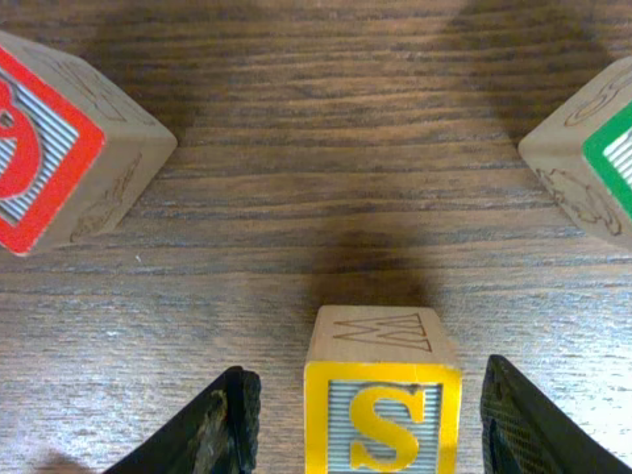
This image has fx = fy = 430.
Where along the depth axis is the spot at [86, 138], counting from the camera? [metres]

Approximately 0.079 m.

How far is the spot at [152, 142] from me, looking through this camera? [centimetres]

Its depth is about 9.6 cm.

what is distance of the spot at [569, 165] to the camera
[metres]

Its depth is about 0.077 m.

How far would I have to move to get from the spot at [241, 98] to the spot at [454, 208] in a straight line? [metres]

0.059 m or so.

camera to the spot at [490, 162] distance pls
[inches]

Approximately 4.0 in.

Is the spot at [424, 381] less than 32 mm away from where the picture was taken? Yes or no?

no

